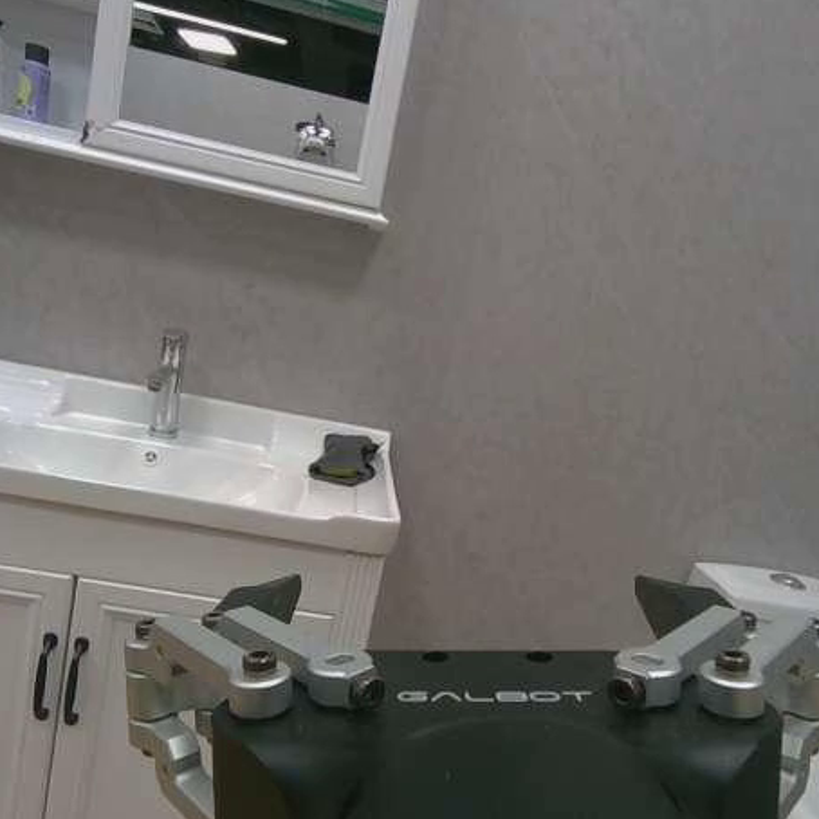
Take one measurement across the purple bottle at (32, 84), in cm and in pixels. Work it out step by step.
Physical span ≈ 11.7 cm
Edge pixels: (30, 119), (35, 43)
Span in the image = √((35 − 30)² + (119 − 43)²) = 76 px
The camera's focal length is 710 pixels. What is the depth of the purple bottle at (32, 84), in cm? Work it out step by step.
Depth = focal length × physical span / span in the image = 710 × 11.7 / 76 = 109.3 cm
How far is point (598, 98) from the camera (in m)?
1.269
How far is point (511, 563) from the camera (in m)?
1.422
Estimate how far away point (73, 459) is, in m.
1.159
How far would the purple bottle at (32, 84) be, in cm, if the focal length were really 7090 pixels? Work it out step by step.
Depth = focal length × physical span / span in the image = 7090 × 11.7 / 76 = 1091.5 cm
